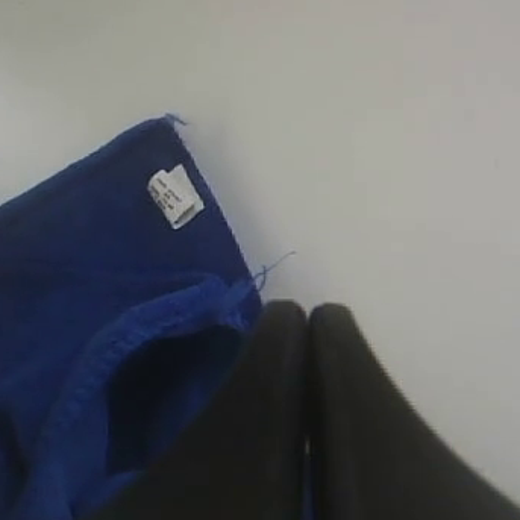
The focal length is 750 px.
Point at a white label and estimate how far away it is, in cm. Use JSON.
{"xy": [173, 193], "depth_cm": 33.8}
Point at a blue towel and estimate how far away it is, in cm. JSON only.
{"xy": [44, 346], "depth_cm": 32.5}
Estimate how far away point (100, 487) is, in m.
0.264
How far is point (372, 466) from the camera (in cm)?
7.3
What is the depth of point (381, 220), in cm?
33.2
